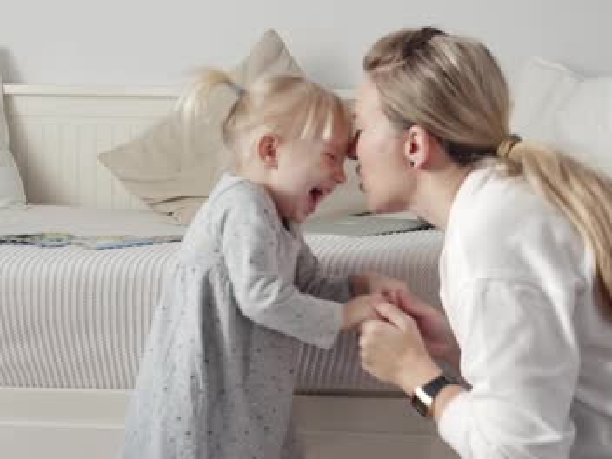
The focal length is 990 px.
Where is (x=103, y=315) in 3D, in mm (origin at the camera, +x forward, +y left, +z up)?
(1468, 294, -125)

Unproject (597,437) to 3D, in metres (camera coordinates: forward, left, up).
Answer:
(1.03, -0.31, -0.22)

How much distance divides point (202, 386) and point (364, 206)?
902 millimetres

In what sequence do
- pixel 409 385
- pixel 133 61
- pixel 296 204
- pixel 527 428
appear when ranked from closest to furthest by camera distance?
pixel 527 428
pixel 409 385
pixel 296 204
pixel 133 61

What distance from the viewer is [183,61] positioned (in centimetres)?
249

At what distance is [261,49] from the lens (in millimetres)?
2288

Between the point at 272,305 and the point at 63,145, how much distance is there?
56.9 inches

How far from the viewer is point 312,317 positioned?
125cm

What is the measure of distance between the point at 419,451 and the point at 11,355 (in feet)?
2.06

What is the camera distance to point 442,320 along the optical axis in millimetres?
1305

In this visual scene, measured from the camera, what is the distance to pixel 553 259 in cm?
96

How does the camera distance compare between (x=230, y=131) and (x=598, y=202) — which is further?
(x=230, y=131)

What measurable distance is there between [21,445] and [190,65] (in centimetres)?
121

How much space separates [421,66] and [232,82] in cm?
34

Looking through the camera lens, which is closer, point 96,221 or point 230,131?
point 230,131

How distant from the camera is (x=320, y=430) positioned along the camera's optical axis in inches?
58.3

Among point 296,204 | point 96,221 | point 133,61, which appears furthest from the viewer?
point 133,61

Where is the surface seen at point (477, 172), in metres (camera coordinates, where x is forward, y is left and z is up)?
(1.06, -0.18, 0.06)

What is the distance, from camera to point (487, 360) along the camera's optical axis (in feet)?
3.06

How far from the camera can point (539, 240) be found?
97cm

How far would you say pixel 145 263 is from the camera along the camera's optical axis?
147 cm

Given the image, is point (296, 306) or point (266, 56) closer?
point (296, 306)

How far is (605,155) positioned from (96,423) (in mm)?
1068
